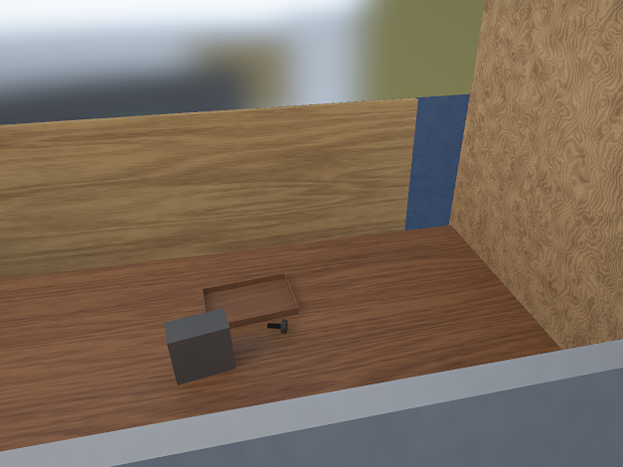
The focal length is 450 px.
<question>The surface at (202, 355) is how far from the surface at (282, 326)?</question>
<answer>Approximately 15.1 cm.</answer>
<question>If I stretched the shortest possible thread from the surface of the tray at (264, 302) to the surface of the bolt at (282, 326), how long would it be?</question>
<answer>Approximately 2.1 cm.</answer>
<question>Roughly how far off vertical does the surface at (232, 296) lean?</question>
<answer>Approximately 90°.</answer>
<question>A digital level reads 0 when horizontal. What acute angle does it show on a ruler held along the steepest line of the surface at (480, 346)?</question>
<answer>Approximately 0°.</answer>
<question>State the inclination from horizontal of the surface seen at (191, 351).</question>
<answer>Approximately 90°.</answer>
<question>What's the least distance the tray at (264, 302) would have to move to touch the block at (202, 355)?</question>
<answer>Approximately 4.6 cm.</answer>
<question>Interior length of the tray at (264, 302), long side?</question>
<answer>Approximately 16.4 cm.</answer>
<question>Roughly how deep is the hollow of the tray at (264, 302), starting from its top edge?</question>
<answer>Approximately 1.4 cm.</answer>
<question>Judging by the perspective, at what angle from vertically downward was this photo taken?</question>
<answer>Approximately 58°.</answer>
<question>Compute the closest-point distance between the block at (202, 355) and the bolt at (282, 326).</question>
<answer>Approximately 7.1 cm.</answer>
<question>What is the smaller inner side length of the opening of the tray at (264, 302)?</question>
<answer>Approximately 10.7 cm.</answer>
